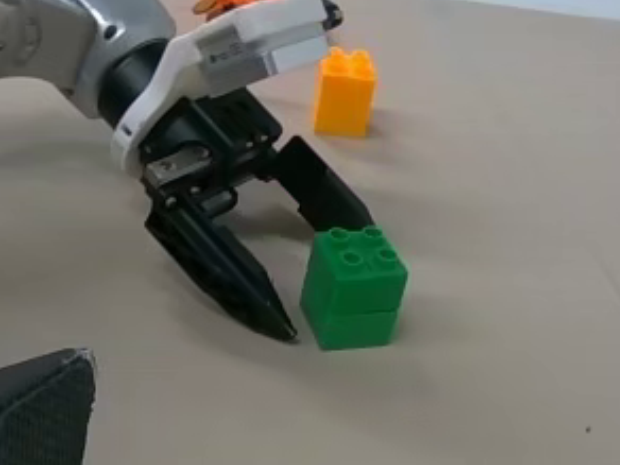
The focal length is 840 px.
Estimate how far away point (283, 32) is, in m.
0.322
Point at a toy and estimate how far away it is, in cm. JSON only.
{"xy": [345, 98], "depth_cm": 47.0}
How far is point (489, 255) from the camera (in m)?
0.412
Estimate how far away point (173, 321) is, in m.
0.336
